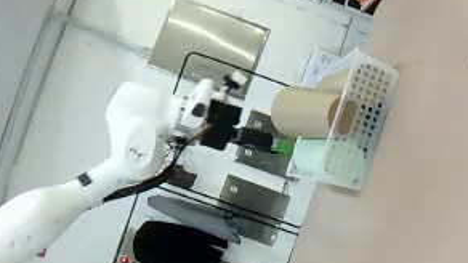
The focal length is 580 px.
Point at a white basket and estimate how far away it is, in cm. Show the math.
Location: (371, 79)
Opposite edges: (323, 181), (370, 58)
Apparent size = sqrt((370 - 323)**2 + (181 - 58)**2) = 132 px
True size ~ 19.0 cm
Distance from the camera = focal length * true size / apparent size = 580 * 19.0 / 132 = 83.5 cm
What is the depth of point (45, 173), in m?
4.32
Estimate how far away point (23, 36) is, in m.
3.68
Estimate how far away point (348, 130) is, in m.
0.82
